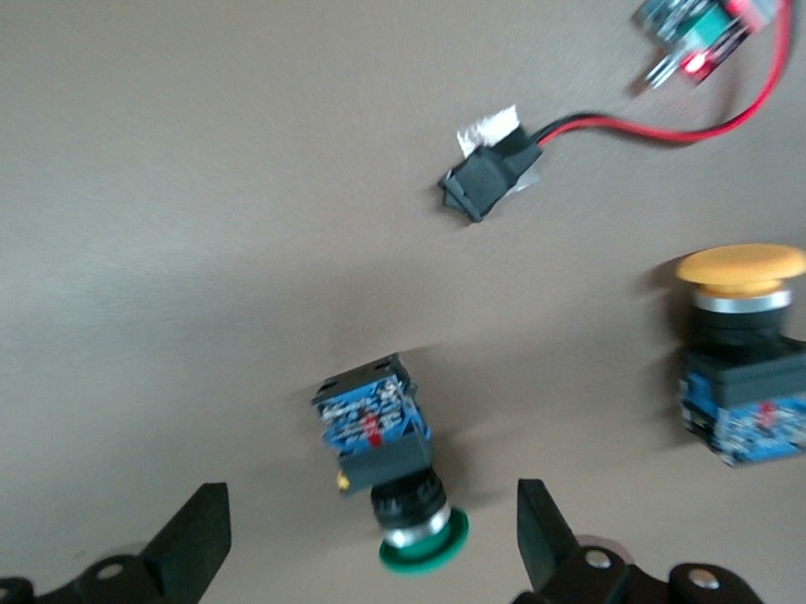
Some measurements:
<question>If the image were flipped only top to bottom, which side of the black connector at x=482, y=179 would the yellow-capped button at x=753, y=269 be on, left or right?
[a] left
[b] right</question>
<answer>b</answer>
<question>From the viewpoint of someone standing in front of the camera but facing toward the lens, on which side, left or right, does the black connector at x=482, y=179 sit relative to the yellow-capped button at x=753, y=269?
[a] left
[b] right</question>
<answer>b</answer>
